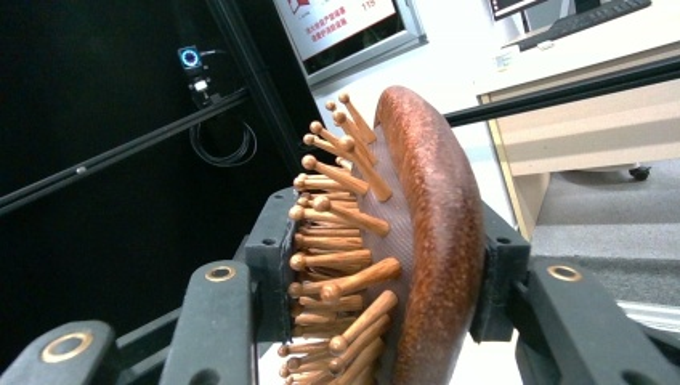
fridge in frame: false
wooden bristles position in the image: column 337, row 241
